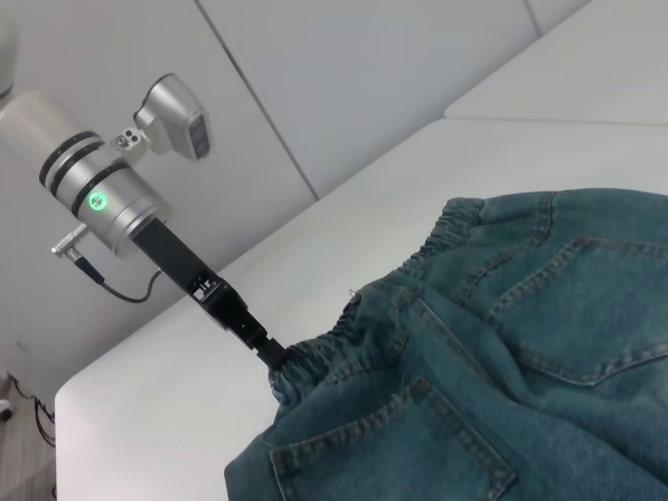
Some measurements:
Prompt: What's the depth of the bunched waistband at (x=337, y=336) in this frame (inches)? Digits only.
Response: 21.1

Prompt: What's farther from the viewpoint: the surface at (x=99, y=455) or the white panelled wall at (x=337, y=50)?
Response: white panelled wall at (x=337, y=50)

Prompt: The surface at (x=666, y=19) or the surface at (x=320, y=470), which one's closer?
Response: surface at (x=320, y=470)

Prompt: From this vantage point, how far off is the surface at (x=161, y=6) (inches)? Digits only.
Response: 29.0

